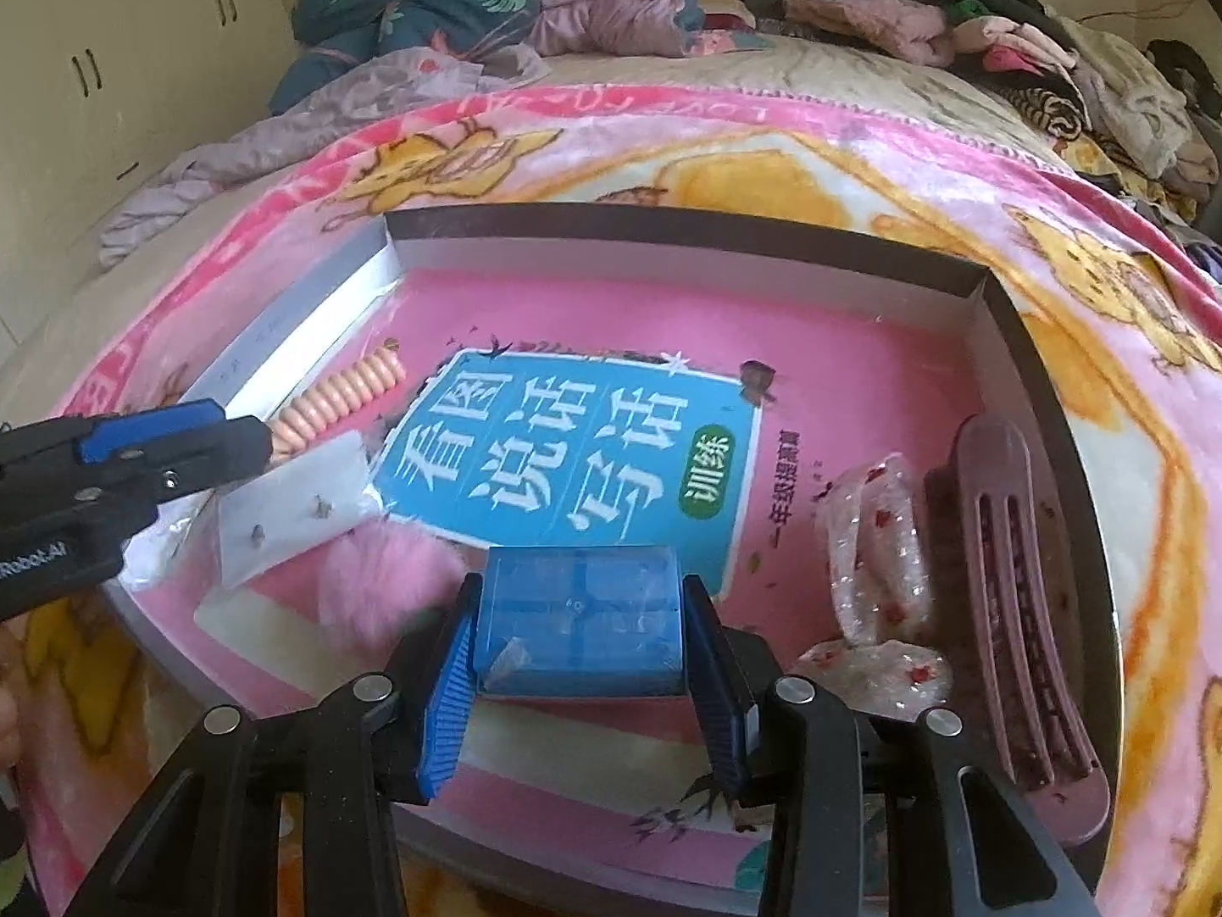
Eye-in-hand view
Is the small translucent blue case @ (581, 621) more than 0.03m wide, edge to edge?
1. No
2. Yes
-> 2
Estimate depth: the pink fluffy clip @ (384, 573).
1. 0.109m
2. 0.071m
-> 1
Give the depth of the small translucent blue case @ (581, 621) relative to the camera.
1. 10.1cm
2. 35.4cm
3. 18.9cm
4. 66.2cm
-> 1
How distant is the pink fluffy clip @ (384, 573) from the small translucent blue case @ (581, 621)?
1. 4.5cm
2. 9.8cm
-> 1
